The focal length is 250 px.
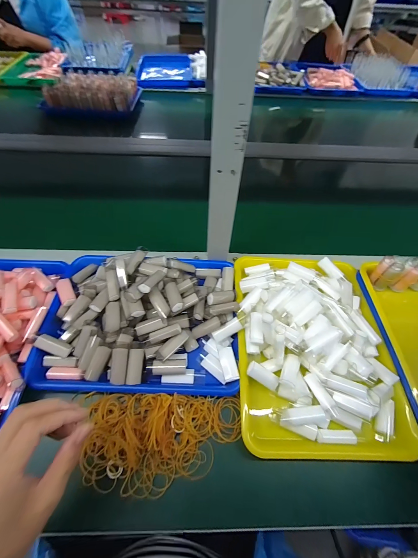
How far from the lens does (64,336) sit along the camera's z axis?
0.40 meters

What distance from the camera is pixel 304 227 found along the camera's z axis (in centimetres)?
224.9

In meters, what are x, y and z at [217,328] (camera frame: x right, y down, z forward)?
(0.015, 0.082, 0.410)

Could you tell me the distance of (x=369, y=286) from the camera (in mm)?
450

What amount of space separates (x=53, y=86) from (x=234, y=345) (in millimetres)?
1013

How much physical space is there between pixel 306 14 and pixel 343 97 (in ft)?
1.15

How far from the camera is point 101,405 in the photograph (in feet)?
1.15

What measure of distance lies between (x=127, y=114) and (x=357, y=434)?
3.535 feet

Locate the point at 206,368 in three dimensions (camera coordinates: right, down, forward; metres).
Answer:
(-0.005, 0.143, 0.394)

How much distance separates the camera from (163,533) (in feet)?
1.12

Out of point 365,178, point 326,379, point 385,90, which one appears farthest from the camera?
point 365,178

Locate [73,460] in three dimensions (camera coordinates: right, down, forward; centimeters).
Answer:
(-12.7, 17.0, 23.1)

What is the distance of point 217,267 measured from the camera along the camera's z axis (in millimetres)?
486

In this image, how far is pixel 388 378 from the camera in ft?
1.23

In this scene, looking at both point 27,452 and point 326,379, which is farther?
point 326,379

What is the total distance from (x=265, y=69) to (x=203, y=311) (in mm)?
1122

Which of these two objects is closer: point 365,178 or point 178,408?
point 178,408

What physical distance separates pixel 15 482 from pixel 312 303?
39.8cm

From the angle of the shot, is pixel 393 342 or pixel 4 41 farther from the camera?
pixel 4 41

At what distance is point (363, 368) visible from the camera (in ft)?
1.19

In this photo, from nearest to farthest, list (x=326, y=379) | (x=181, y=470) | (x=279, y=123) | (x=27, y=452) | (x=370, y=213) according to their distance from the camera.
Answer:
(x=27, y=452) < (x=181, y=470) < (x=326, y=379) < (x=279, y=123) < (x=370, y=213)

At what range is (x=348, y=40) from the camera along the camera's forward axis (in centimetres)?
111.2

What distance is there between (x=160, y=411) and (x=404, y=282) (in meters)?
0.47
